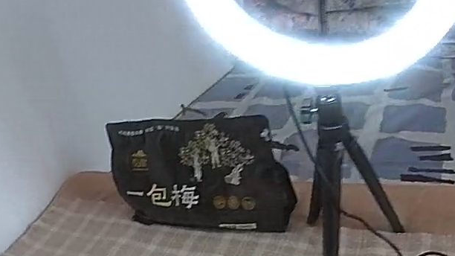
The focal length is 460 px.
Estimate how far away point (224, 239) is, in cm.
56.8
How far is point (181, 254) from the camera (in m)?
0.557
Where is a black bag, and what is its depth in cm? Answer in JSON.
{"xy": [207, 173], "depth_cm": 56.0}
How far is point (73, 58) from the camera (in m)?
0.741
